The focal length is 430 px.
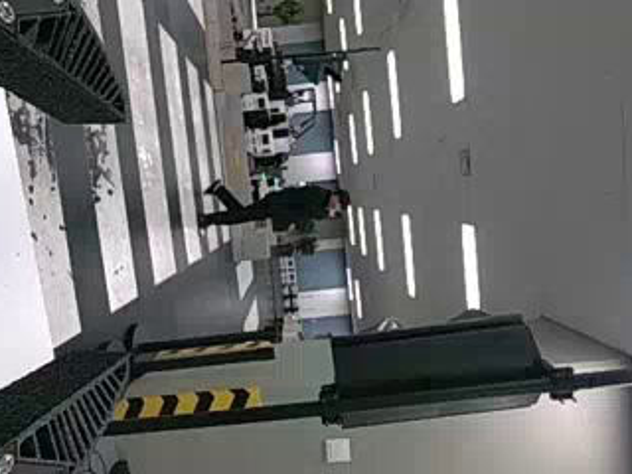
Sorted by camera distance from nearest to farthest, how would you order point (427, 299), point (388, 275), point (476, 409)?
point (476, 409) < point (427, 299) < point (388, 275)

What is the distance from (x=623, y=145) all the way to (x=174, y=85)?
11.950 feet

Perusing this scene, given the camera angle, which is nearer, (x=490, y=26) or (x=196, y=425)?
(x=196, y=425)

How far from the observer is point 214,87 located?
20.351ft

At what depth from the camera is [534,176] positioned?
2999mm

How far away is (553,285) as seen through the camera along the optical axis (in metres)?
2.88

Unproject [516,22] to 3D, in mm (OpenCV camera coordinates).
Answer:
(1369, -1475, 3016)

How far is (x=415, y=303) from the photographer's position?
6445 mm

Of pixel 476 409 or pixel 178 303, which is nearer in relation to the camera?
pixel 476 409

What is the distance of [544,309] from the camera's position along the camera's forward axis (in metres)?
3.04

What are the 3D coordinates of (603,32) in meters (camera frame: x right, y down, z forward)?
(1.437, -1.030, 2.236)

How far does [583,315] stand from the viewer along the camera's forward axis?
2623 millimetres

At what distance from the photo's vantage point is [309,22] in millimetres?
13486

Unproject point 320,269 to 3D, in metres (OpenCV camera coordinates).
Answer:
(0.128, 1.093, 14.526)

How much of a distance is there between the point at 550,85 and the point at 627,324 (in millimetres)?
1454

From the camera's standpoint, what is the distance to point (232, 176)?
6.87 m

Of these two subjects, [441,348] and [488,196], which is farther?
[488,196]

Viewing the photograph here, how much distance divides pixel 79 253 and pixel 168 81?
2.44m

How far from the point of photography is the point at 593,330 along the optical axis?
8.344ft

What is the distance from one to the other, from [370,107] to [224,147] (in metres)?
3.15

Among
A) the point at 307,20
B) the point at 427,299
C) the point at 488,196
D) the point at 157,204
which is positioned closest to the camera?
the point at 157,204

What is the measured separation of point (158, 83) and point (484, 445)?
3534 mm

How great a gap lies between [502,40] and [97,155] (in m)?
2.91
